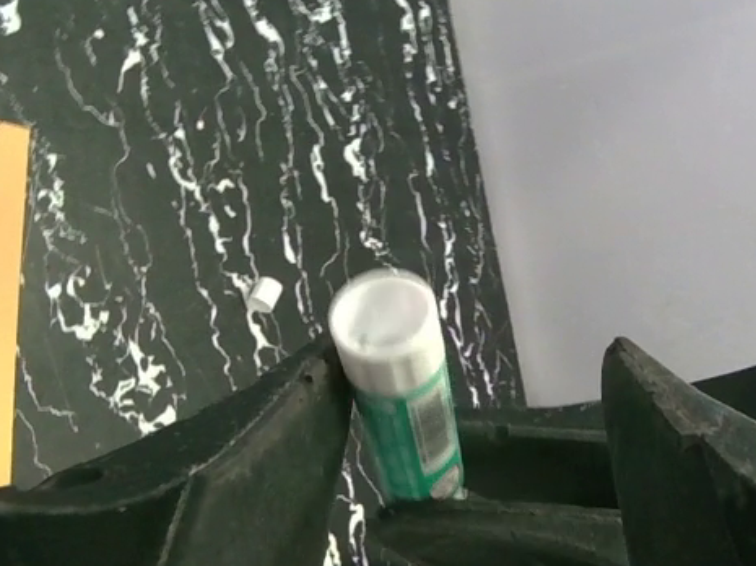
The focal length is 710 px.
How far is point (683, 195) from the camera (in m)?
0.80
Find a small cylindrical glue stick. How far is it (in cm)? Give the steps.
Location: (384, 313)
Endpoints: (356, 396), (448, 377)
Apparent size = sqrt((448 - 356)**2 + (396 - 377)**2) = 94 px
Physical size ~ 1.7 cm
Depth = focal length * physical size / apparent size = 710 * 1.7 / 94 = 12.8 cm
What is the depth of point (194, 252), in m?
0.51
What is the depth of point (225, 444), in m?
0.08
